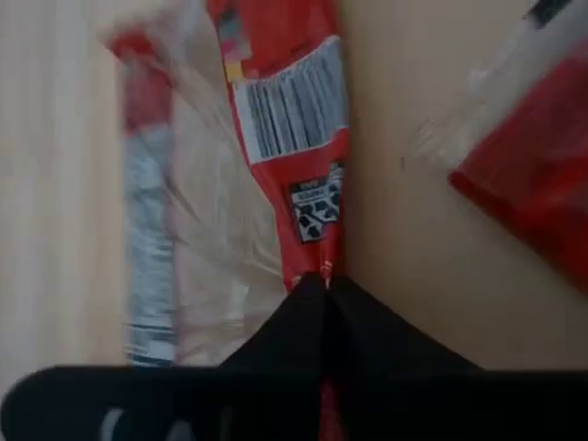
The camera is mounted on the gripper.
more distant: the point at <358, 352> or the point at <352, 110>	The point at <352, 110>
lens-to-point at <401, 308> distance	11.1cm
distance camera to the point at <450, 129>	10.7cm
